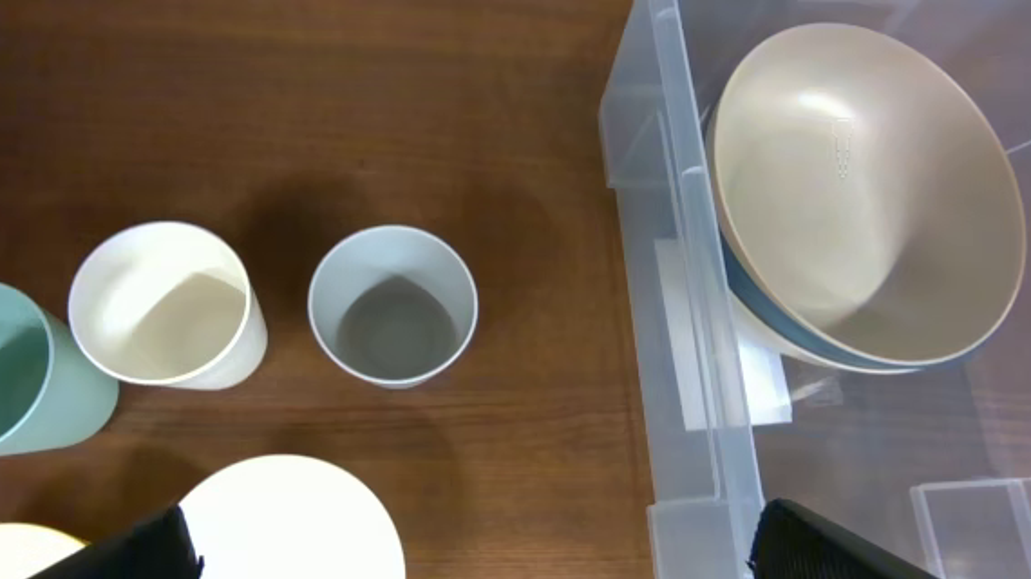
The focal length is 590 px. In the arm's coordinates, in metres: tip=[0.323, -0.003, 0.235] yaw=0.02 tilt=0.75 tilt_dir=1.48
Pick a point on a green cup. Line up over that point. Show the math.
Green cup: at (6, 395)
Spot straight below the gripper: (436, 509)
Error right in the picture ≈ -0.231 m
Error up in the picture ≈ 0.056 m
Picture right, in the arm's axes = (cos(yaw), sin(yaw)) = (cos(0.02), sin(0.02)) = (1.000, 0.020)
Picture up, in the arm's axes = (-sin(yaw), cos(yaw)) = (-0.020, 1.000)
Move = error right · picture right + error up · picture up = -0.231 · (1.000, 0.020) + 0.056 · (-0.020, 1.000) = (-0.232, 0.051) m
Goal = tip + move = (0.323, -0.003) + (-0.232, 0.051) = (0.091, 0.048) m
Length of the move = √((-0.232)² + 0.051²) = 0.238 m
Already lined up (within 0.02 m)? 0.238 ≥ 0.02, so no
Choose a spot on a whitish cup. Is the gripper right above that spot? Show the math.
Whitish cup: at (167, 324)
Spot straight below the gripper: (436, 509)
Error right in the picture ≈ -0.152 m
Error up in the picture ≈ 0.097 m
Picture right, in the arm's axes = (cos(yaw), sin(yaw)) = (cos(0.02), sin(0.02)) = (1.000, 0.020)
Picture up, in the arm's axes = (-sin(yaw), cos(yaw)) = (-0.020, 1.000)
Move = error right · picture right + error up · picture up = -0.152 · (1.000, 0.020) + 0.097 · (-0.020, 1.000) = (-0.154, 0.094) m
Goal = tip + move = (0.323, -0.003) + (-0.154, 0.094) = (0.169, 0.091) m
Length of the move = √((-0.154)² + 0.094²) = 0.180 m
Lined up (within 0.02 m)? 0.180 ≥ 0.02, so no
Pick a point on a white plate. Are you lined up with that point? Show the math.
White plate: at (292, 527)
Spot straight below the gripper: (436, 509)
Error right in the picture ≈ -0.076 m
Error up in the picture ≈ -0.009 m
Picture right, in the arm's axes = (cos(yaw), sin(yaw)) = (cos(0.02), sin(0.02)) = (1.000, 0.020)
Picture up, in the arm's axes = (-sin(yaw), cos(yaw)) = (-0.020, 1.000)
Move = error right · picture right + error up · picture up = -0.076 · (1.000, 0.020) + (-0.009) · (-0.020, 1.000) = (-0.076, -0.011) m
Goal = tip + move = (0.323, -0.003) + (-0.076, -0.011) = (0.247, -0.014) m
Length of the move = √((-0.076)² + (-0.011)²) = 0.077 m
Lined up (within 0.02 m)? 0.077 ≥ 0.02, so no
